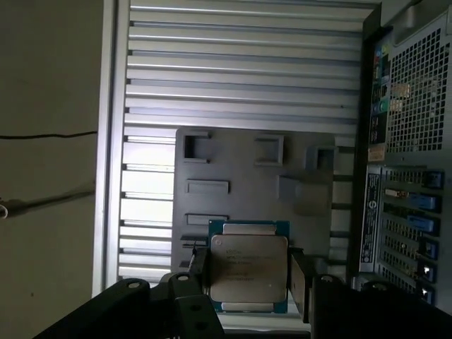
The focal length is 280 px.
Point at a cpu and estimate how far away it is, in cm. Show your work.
Position in the image: (248, 271)
Edges: (248, 312), (249, 221)
Span in the image = √((249 − 248)² + (312 − 221)²) = 91 px
Actual span ≈ 5.0 cm
Depth = focal length × actual span / span in the image = 280 × 5.0 / 91 = 15.4 cm
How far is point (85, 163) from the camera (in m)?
1.23
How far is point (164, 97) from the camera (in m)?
0.39
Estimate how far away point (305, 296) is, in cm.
12.1
